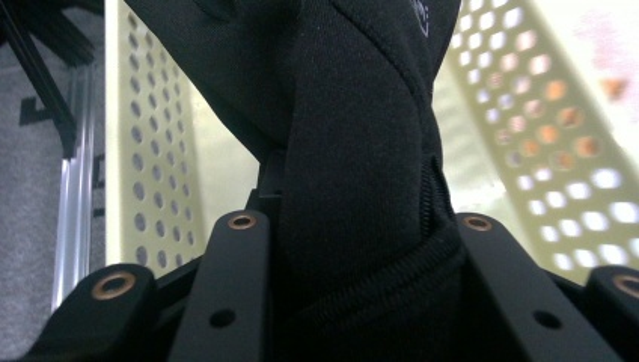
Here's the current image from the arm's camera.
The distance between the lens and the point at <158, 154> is 18.1 cm.
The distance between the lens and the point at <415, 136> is 7.2 cm.
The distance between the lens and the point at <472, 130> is 21.8 cm.
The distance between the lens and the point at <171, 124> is 20.3 cm.
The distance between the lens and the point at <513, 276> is 6.3 cm.
